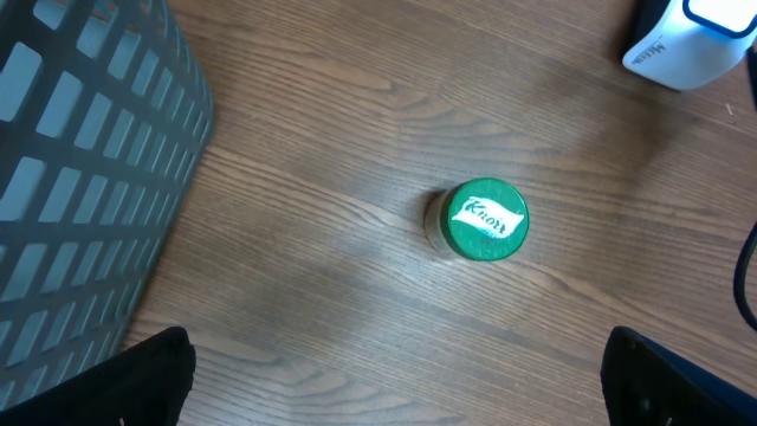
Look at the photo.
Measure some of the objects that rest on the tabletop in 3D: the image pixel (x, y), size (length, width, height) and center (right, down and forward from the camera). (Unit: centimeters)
1. green lid jar: [483, 219]; [7.0, 6.2, 8.7]; [7.7, 0.8, 33.6] cm

